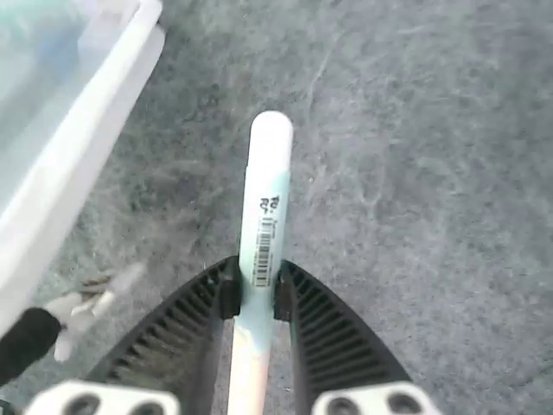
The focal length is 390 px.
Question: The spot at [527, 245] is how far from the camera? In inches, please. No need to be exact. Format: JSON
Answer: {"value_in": 9}

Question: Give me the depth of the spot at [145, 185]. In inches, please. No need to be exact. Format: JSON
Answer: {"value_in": 10}

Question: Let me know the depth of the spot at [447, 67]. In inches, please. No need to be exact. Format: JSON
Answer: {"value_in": 9}

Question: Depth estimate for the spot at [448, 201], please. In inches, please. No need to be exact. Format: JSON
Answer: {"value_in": 9}

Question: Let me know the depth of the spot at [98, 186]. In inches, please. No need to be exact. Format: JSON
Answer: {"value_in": 10}

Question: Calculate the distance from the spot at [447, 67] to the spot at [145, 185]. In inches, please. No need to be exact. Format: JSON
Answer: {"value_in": 8}

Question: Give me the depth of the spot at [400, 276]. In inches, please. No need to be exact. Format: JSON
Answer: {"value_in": 9}

